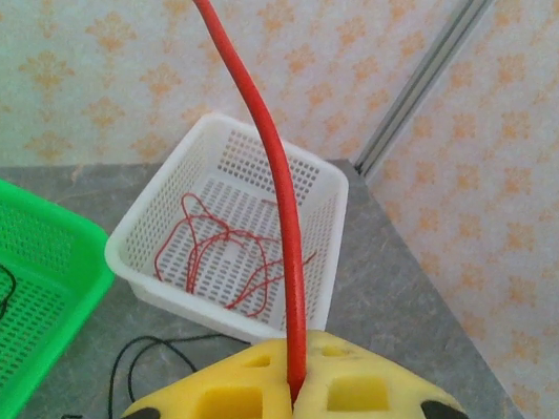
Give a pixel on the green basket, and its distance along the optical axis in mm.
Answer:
[86, 238], 467 mm

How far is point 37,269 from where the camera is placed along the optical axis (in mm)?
506

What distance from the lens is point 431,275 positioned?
33.15 inches

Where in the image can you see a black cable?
(5, 301)

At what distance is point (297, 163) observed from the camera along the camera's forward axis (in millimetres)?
701

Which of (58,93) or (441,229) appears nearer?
(58,93)

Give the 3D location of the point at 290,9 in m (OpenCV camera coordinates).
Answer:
(0.016, -0.289, 0.590)

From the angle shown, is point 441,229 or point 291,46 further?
point 441,229

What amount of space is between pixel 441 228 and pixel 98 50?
2.185 feet

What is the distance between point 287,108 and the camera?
0.744 m

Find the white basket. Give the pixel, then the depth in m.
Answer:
(328,179), 0.698 m

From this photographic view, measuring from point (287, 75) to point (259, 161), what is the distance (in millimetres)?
151

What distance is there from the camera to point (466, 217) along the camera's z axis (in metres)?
0.762

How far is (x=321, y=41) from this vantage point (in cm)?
65.5

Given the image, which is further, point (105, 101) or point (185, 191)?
point (185, 191)

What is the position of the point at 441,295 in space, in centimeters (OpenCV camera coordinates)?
(32.8, 17.4, 82.2)

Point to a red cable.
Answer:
(276, 160)

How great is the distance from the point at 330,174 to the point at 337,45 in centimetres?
21.4

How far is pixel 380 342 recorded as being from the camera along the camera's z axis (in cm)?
62.9

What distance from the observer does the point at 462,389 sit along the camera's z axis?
0.628m

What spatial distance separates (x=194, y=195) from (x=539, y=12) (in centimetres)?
61.2
